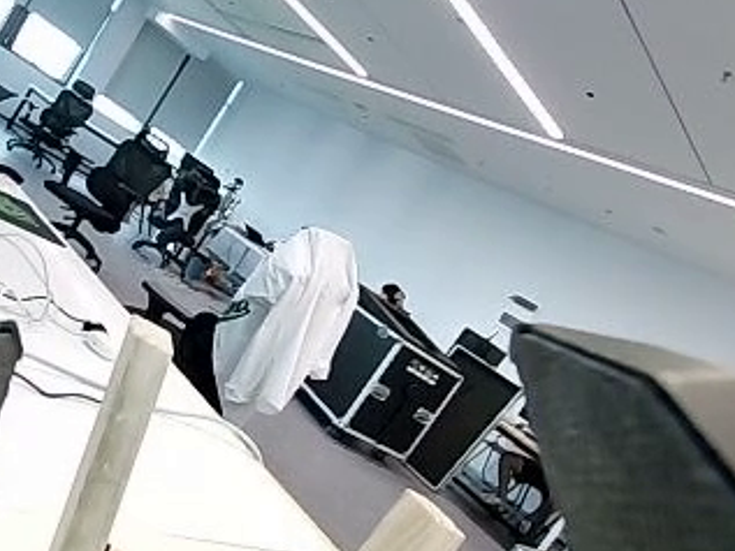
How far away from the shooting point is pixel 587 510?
0.263 feet

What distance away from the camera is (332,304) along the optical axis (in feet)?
7.55

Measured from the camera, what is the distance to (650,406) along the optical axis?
7.0cm

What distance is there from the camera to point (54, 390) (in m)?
0.77

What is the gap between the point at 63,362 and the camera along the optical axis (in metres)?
0.86

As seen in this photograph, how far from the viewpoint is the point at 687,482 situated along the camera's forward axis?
65mm

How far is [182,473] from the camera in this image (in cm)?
78.4

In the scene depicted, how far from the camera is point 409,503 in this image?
0.25 metres

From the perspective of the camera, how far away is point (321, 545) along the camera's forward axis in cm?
85.7
